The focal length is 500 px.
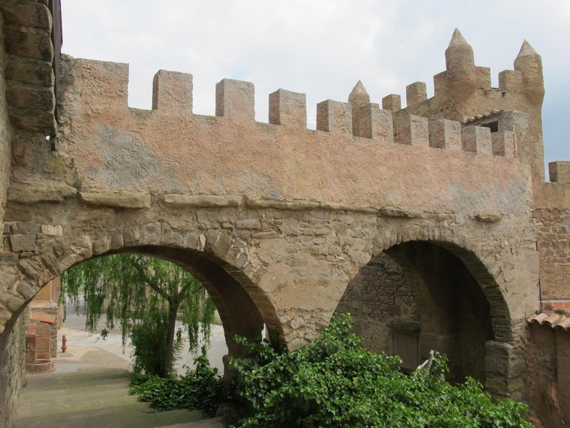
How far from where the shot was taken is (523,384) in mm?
7559

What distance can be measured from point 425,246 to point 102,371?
28.9 ft

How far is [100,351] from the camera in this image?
17.4 meters

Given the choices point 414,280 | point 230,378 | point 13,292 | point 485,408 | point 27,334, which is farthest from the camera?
point 27,334

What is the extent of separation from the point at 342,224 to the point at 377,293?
445 cm

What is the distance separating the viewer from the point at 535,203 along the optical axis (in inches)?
329

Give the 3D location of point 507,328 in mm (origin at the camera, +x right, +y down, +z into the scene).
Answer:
(3329, 1708, 7541)

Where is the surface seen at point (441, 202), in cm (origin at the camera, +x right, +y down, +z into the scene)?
(216, -16, 692)

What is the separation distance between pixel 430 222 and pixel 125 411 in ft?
17.7

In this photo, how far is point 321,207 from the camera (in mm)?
5867

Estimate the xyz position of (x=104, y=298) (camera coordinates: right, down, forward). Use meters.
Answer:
(-4.11, 1.92, 11.47)

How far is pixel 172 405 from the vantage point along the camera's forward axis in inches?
303

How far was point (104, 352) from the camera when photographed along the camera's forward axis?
17.1 metres

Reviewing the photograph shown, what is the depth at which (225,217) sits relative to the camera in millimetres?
5285

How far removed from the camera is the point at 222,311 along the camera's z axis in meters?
7.40

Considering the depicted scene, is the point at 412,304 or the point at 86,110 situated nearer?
the point at 86,110

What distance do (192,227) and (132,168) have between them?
83 cm

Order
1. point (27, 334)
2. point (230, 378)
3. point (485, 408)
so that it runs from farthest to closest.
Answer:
point (27, 334) → point (230, 378) → point (485, 408)

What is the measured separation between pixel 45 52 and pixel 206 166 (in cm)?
207

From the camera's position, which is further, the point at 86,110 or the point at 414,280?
the point at 414,280

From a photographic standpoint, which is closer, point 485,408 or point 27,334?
point 485,408

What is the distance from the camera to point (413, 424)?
4.68m

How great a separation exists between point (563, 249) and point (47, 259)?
25.8 feet
